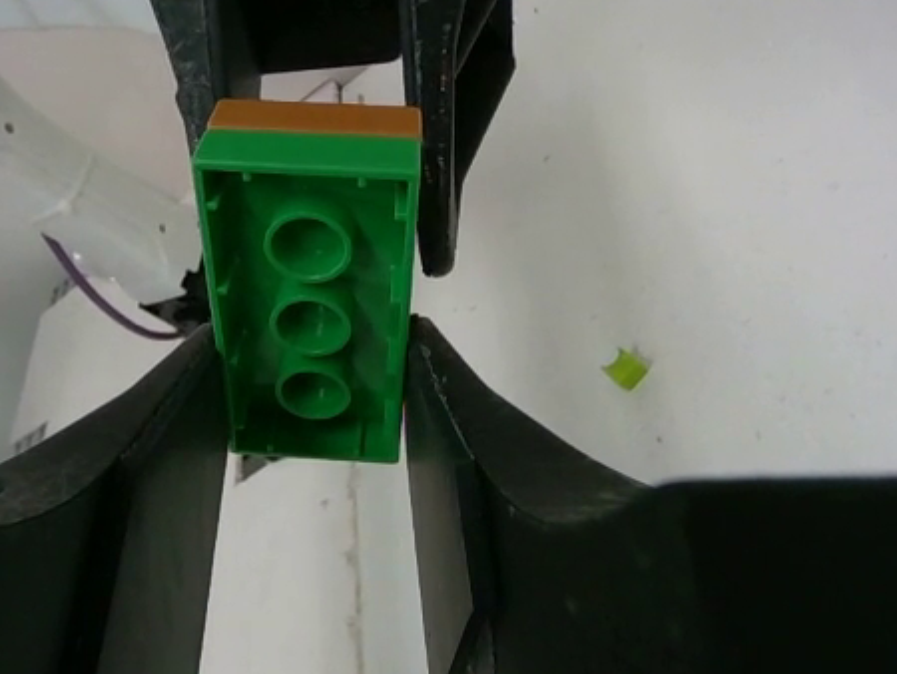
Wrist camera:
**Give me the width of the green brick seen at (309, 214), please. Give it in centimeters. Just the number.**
3.1

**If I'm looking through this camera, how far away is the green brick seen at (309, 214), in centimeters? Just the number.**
11.5

